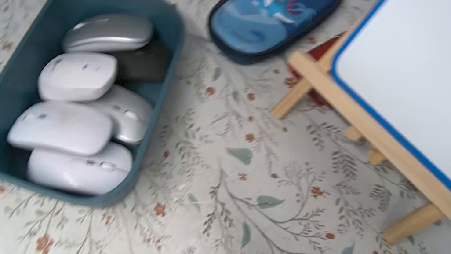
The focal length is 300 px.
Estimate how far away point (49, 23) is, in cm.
34.4
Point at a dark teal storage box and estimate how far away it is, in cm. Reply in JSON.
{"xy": [83, 0], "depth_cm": 36.3}
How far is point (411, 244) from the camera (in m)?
0.325
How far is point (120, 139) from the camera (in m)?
0.329
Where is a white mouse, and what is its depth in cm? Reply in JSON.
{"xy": [63, 127], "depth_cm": 30.3}
